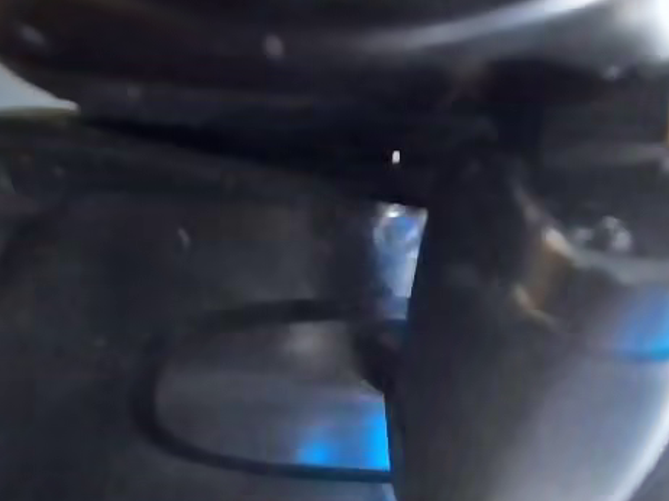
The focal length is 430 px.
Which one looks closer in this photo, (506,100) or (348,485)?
(506,100)

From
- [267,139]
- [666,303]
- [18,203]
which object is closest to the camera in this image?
[666,303]

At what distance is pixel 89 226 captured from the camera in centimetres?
8.4

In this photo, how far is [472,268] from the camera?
51 mm

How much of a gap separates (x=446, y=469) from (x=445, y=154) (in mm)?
42

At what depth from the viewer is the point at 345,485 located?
9.8cm

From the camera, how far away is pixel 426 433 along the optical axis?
0.062m

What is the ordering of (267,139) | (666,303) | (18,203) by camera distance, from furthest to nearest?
(18,203), (267,139), (666,303)

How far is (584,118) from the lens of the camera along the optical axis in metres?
0.047

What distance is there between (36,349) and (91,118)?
0.051 meters

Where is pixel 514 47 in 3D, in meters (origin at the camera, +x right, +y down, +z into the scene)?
(0.017, -0.019, 0.040)

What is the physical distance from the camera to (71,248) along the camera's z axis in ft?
0.279

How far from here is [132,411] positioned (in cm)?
9.0

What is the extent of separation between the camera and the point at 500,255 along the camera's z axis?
0.047m

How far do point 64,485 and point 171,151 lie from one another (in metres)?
0.074

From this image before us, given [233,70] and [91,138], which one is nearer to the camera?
[233,70]

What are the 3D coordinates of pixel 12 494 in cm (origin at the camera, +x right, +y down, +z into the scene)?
(-6.8, 5.1, 9.1)

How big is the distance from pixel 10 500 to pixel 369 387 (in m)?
0.079

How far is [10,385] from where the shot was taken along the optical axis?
0.289ft

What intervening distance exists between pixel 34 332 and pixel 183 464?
4.1 cm

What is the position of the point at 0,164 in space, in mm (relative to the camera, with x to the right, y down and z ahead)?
(-63, -16, 80)

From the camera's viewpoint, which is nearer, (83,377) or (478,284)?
(478,284)
